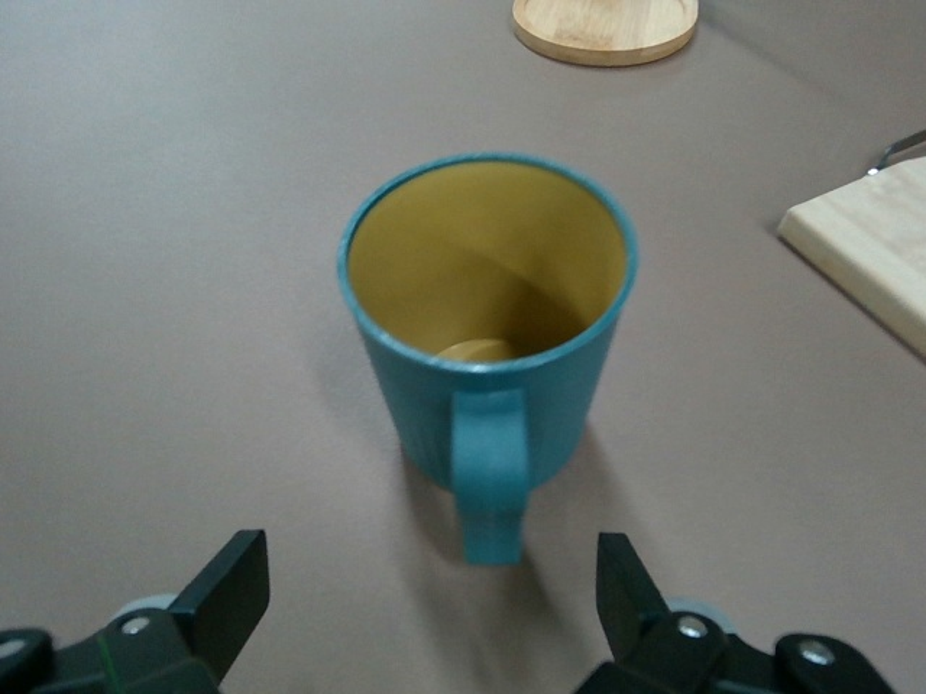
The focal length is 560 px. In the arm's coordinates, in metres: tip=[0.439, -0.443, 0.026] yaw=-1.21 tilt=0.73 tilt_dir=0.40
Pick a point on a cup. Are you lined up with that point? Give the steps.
Cup: at (486, 326)
Spot straight below the gripper: (442, 595)
Gap right in the image ≈ 0.019 m
Gap up in the image ≈ 0.108 m
Image right, in the arm's axes = (cos(yaw), sin(yaw)) = (cos(-1.21), sin(-1.21)) = (0.353, -0.936)
Image up, in the arm's axes = (-sin(yaw), cos(yaw)) = (0.936, 0.353)
Move = gap right × image right + gap up × image up = 0.019 × (0.353, -0.936) + 0.108 × (0.936, 0.353) = (0.108, 0.020) m
New position = tip + move = (0.439, -0.443) + (0.108, 0.020) = (0.547, -0.423) m
Length of the move = √(0.108² + 0.020²) = 0.110 m
Lined up (within 0.02 m)? 0.110 ≥ 0.02, so no
